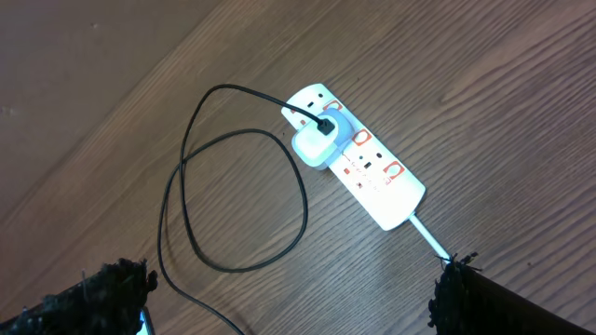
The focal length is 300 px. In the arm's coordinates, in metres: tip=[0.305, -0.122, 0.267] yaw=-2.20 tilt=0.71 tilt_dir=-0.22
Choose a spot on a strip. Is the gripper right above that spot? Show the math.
Strip: pixel (373, 172)
Where the gripper would land: (372, 243)
Gap right in the picture ~ 0.006 m
Gap up in the picture ~ 0.080 m
Picture right, in the arm's axes = (cos(yaw), sin(yaw)) = (cos(-2.20), sin(-2.20)) = (-0.589, -0.808)
Picture up, in the arm's axes = (-sin(yaw), cos(yaw)) = (0.808, -0.589)
Move = gap right * picture right + gap up * picture up = 0.006 * (-0.589, -0.808) + 0.080 * (0.808, -0.589) = (0.061, -0.052) m
New position = tip + move = (0.305, -0.122) + (0.061, -0.052) = (0.366, -0.174) m
Length of the move = sqrt(0.061**2 + (-0.052)**2) = 0.080 m
Lined up (within 0.02 m)? 0.080 >= 0.02, so no
